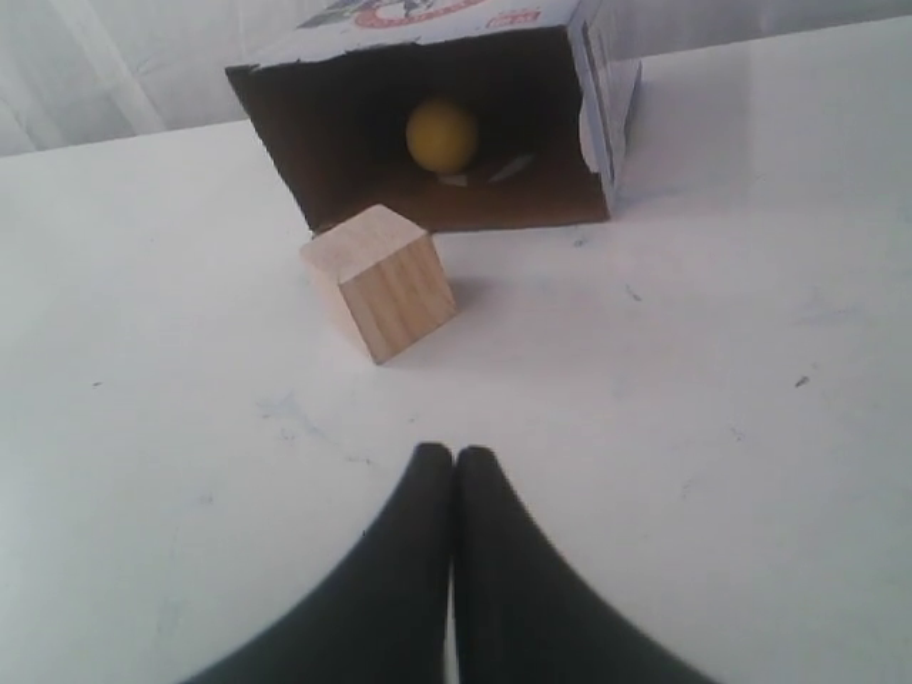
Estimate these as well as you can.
Q1. If the photo is cropped starting at the lower edge, would the cube at (378, 277) be removed before the yellow tennis ball?
A1. yes

Q2. If detections are sorted by top-left-origin y in descending order, which comes first, the cube at (378, 277) or the yellow tennis ball?
A2. the cube

